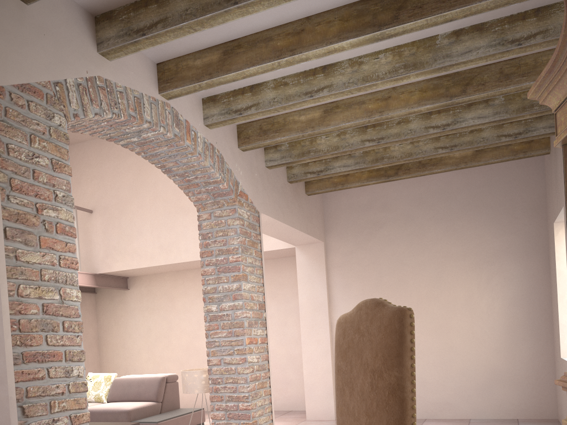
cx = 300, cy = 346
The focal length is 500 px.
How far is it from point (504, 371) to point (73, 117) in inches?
191

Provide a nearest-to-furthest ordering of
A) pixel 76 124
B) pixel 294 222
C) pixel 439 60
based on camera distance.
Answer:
pixel 76 124, pixel 439 60, pixel 294 222

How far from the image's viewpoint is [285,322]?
24.0 ft

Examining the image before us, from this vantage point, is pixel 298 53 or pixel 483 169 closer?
pixel 298 53

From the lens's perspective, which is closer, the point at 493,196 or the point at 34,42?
the point at 34,42

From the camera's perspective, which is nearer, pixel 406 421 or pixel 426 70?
pixel 406 421

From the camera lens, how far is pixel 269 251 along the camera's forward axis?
6.70 m

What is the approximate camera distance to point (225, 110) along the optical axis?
3665mm

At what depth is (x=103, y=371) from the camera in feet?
28.2

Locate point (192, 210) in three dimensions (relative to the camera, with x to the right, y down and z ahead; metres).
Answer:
(-1.51, -1.91, 7.03)

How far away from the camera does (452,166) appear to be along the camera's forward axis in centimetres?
515

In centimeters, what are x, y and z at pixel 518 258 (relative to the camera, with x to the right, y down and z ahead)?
(241, -98, 555)

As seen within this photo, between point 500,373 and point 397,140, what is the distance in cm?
287

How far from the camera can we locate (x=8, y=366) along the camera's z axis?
2.14m

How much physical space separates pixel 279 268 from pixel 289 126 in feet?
11.0

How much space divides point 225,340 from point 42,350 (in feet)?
6.67

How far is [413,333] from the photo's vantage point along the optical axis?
2011 mm

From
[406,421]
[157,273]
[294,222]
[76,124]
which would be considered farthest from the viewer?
[157,273]

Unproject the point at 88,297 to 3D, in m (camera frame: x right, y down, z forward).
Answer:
(-3.57, -0.82, 8.44)

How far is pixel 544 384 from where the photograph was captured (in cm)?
551

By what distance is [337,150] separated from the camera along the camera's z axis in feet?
14.7

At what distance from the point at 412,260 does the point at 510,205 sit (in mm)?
1206

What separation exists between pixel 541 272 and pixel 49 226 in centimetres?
492
